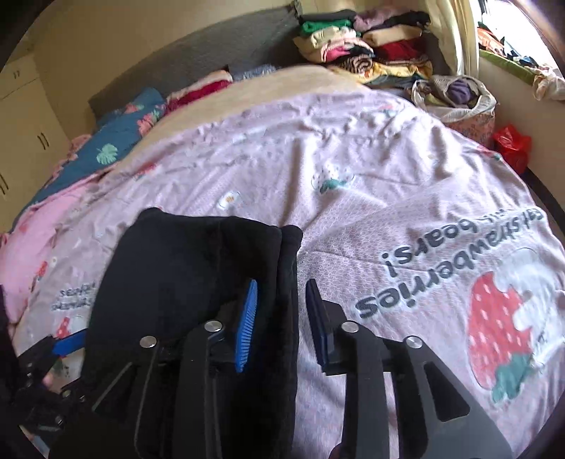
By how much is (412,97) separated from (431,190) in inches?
46.36

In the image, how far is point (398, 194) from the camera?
207 millimetres

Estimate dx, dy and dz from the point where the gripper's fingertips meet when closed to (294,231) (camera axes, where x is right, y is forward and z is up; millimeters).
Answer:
(9, 34, 37)

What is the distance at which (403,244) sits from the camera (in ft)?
0.554

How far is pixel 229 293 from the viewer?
138mm

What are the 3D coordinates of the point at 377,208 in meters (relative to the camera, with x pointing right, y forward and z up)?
(0.097, 0.201, 0.023)

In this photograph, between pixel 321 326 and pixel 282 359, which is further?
pixel 282 359

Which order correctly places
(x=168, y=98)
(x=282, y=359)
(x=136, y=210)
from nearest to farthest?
(x=282, y=359) < (x=136, y=210) < (x=168, y=98)

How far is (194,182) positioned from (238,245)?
0.243 m

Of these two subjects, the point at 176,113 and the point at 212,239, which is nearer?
the point at 212,239

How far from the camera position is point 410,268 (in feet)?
0.506

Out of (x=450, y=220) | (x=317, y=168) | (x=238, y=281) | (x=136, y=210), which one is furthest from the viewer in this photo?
(x=136, y=210)

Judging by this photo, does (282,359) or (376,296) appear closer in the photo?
(282,359)

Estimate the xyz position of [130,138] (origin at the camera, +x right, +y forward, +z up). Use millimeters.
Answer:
(-771, 844, 482)

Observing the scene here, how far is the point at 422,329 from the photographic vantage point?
0.119 metres

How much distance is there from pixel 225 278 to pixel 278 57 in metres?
1.833

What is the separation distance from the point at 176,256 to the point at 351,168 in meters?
0.223

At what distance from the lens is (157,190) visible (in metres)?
0.367

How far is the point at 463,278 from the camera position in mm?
129

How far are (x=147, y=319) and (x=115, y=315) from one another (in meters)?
0.041

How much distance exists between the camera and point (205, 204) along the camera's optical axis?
28.7 cm

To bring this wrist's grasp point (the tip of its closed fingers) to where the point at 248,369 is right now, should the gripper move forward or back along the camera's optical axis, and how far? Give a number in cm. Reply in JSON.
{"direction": "back", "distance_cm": 2.3}

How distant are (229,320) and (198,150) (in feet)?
1.476

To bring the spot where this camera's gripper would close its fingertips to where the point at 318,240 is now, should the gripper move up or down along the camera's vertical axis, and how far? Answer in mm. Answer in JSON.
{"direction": "up", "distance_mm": 28}

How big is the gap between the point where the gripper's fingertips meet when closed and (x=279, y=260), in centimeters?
2.5

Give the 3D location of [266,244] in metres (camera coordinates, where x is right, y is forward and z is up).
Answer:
(-0.010, 0.149, -0.009)

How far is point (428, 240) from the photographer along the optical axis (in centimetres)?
16.1
